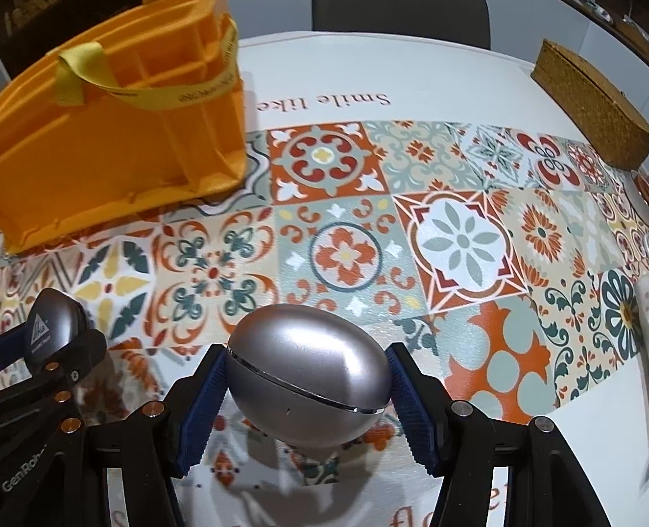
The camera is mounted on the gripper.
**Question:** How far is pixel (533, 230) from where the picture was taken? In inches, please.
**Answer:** ~8.8 inches

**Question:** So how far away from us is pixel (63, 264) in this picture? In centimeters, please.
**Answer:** ~20.1 centimeters

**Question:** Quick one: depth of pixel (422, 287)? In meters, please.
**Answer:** ~0.197 meters

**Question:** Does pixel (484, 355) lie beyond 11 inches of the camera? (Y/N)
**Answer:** N

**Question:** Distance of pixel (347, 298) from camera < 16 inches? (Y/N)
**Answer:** Y

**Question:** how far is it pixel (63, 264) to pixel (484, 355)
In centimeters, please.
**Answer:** ~35.1 centimeters

